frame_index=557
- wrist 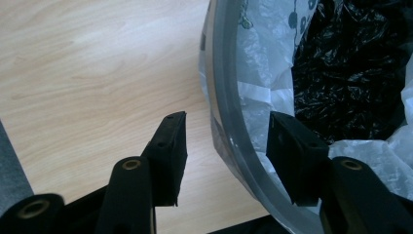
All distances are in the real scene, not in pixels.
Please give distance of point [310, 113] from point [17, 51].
About 485 mm.
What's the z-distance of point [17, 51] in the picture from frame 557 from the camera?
About 372 mm.
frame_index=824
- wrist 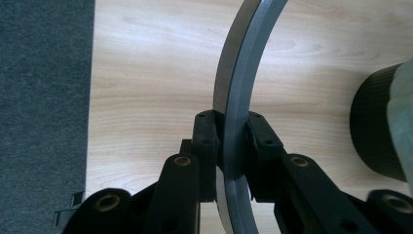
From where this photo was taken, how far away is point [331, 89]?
About 351 mm.
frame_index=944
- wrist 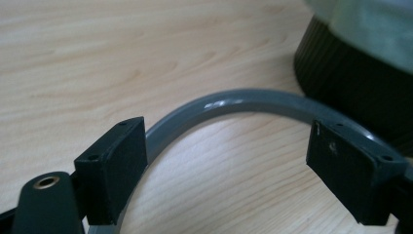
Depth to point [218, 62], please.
About 248 mm.
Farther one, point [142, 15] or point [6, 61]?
Point [142, 15].
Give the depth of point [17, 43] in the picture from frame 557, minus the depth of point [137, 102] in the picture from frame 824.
80 mm.
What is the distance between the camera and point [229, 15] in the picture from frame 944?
About 308 mm.
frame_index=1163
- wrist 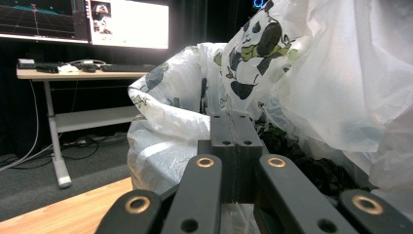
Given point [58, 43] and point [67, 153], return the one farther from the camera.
Point [67, 153].
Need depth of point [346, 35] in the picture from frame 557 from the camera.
About 203 mm.
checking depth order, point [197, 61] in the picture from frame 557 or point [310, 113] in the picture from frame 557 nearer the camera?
Point [310, 113] in the picture from frame 557.
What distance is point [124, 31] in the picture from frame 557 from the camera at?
About 370 mm.
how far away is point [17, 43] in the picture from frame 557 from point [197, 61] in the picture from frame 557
About 317 mm.
